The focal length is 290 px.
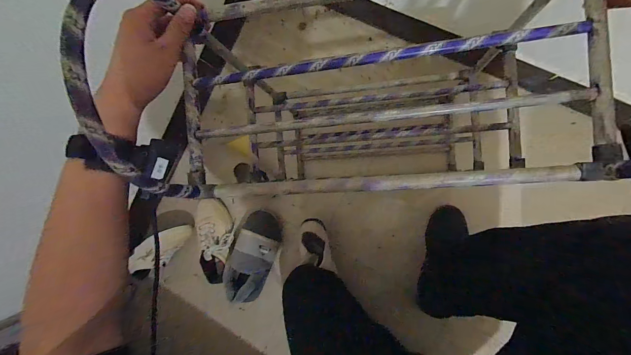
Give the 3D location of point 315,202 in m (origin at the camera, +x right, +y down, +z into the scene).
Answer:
(-0.001, 0.074, 0.836)

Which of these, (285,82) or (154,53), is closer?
(154,53)

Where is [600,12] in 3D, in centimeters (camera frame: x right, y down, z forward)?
(25.5, -14.8, 25.7)

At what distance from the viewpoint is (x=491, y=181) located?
27.7cm

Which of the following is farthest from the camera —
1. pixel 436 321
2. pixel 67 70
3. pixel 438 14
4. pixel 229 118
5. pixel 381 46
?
pixel 229 118

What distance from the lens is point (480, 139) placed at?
578 mm

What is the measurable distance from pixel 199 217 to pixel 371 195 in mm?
505

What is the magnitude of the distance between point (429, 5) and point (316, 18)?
1.055 ft

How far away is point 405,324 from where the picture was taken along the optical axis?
29.41 inches

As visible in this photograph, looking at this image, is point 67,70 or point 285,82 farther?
point 285,82

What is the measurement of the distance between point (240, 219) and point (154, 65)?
587 mm

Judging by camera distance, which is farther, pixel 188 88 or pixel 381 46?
pixel 381 46

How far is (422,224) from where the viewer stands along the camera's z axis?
0.796 metres

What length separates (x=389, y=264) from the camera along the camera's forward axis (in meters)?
0.796

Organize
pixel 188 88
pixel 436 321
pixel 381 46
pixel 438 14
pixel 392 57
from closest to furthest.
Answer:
pixel 392 57, pixel 188 88, pixel 438 14, pixel 436 321, pixel 381 46

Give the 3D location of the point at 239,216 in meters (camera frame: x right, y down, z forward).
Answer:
(-0.228, 0.118, 0.866)

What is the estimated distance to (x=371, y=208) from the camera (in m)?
0.820

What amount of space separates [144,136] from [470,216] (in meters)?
0.776

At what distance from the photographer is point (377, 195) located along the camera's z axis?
818mm

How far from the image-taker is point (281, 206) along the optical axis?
2.745ft

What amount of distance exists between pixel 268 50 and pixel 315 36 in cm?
14.6

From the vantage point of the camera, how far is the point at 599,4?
25.8 cm

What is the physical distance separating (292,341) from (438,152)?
59.7 centimetres
